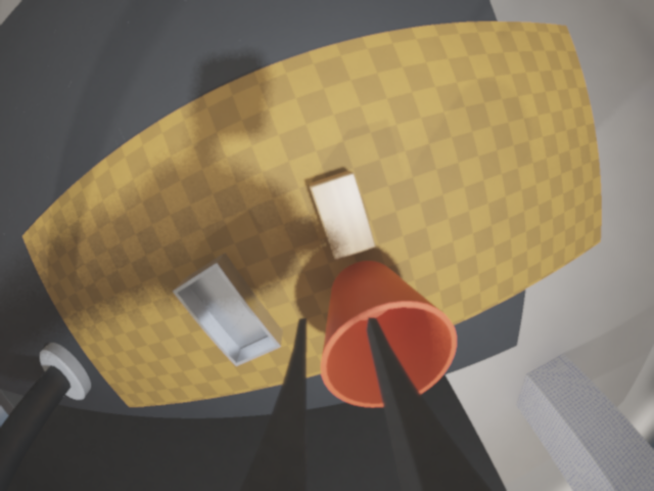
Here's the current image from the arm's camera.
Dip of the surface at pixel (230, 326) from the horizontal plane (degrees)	1 deg
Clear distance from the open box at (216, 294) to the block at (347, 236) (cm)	7.3 cm
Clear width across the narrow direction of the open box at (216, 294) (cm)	4.2 cm
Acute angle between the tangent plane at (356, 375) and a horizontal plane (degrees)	82 deg
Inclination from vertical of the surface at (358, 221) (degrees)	90 deg
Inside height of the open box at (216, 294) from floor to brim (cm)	1.9 cm
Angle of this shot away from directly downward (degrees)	19 deg
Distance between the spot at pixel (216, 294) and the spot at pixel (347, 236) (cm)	11.9 cm
